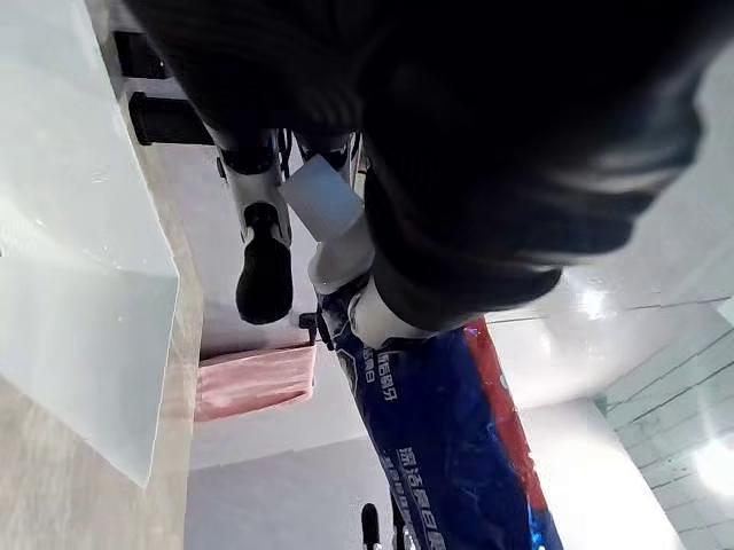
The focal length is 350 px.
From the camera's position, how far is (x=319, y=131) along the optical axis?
7.7 cm

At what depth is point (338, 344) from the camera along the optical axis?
0.11m

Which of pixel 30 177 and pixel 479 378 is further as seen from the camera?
pixel 30 177

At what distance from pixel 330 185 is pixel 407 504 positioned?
93mm

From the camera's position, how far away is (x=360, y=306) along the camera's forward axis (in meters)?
0.10

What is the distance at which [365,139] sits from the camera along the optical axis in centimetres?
6.0

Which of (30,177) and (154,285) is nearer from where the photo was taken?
(30,177)

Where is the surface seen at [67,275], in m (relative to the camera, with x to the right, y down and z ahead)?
(-0.333, -0.014, 0.374)

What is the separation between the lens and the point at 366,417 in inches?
3.78

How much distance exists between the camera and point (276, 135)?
0.345 feet

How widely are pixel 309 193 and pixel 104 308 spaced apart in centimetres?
40.7

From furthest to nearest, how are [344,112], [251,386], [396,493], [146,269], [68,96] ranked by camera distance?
1. [251,386]
2. [146,269]
3. [68,96]
4. [396,493]
5. [344,112]

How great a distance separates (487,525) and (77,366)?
0.40 m

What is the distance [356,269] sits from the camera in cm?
11.1

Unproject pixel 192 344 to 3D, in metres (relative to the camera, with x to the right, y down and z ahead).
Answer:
(-0.307, 0.094, 0.580)

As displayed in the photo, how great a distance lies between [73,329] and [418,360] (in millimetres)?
412

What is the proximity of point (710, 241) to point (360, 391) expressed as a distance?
1304mm

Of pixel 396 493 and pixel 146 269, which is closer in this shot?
pixel 396 493

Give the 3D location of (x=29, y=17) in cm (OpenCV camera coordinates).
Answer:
(-26.5, -20.7, 25.4)

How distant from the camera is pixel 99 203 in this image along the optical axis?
37.7cm

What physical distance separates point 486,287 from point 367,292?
36 mm

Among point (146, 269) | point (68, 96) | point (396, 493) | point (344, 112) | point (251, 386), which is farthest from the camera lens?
point (251, 386)

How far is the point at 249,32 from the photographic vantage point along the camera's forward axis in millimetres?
54
